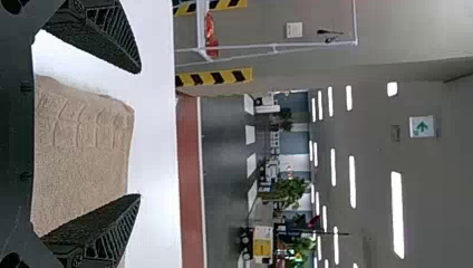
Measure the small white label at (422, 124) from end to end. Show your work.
True span ≈ 21.8 cm
Edge pixels: (422, 116), (422, 136)
Span in pixels = 136 - 116 = 20 px
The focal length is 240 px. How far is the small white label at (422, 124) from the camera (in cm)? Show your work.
Distance from the camera = focal length * true span / span in pixels = 240 * 21.8 / 20 = 261.6 cm
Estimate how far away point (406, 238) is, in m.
3.380
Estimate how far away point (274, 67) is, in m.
1.996
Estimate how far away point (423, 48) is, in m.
1.768
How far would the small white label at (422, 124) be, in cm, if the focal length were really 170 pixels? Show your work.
Distance from the camera = focal length * true span / span in pixels = 170 * 21.8 / 20 = 185.3 cm
